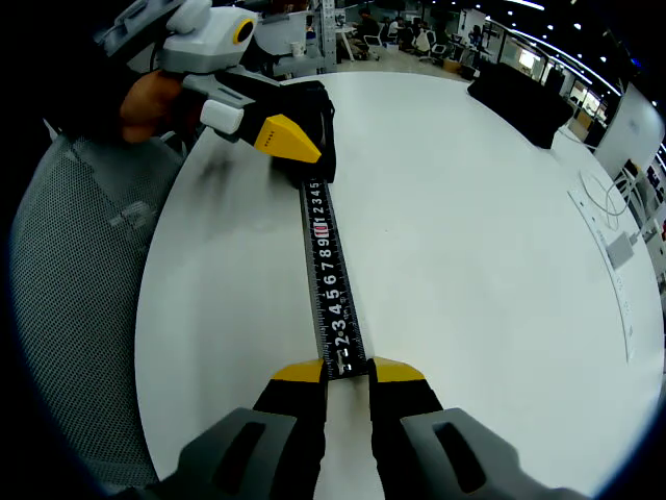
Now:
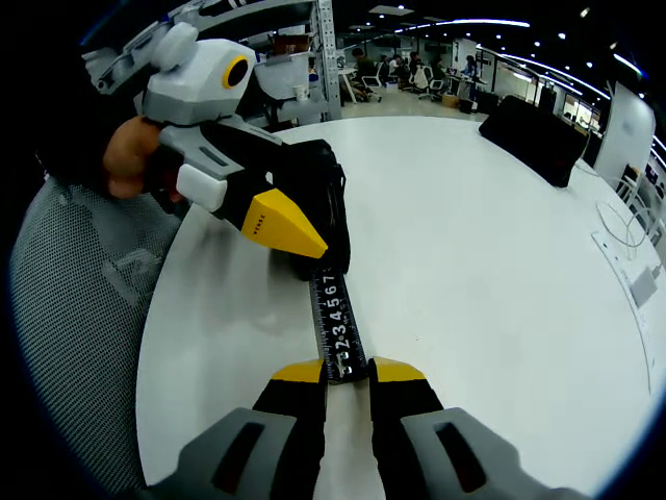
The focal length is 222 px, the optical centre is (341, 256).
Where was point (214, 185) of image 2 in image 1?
[234, 113]
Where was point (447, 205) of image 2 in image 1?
[427, 145]
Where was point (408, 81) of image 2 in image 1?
[410, 44]
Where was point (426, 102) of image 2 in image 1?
[426, 65]
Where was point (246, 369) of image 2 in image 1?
[243, 267]
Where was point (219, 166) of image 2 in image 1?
[236, 99]
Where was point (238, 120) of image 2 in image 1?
[242, 69]
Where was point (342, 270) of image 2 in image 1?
[327, 181]
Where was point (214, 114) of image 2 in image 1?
[224, 64]
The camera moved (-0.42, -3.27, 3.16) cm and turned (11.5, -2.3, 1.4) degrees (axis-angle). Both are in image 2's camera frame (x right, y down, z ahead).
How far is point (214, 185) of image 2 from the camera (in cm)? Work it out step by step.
Match in image 1: (234, 113)
Lens distortion: too large to triangulate
Depth: about 10.6 cm
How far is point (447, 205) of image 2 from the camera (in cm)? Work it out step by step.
Match in image 1: (427, 145)
Lens distortion: too large to triangulate
Depth: about 21.0 cm
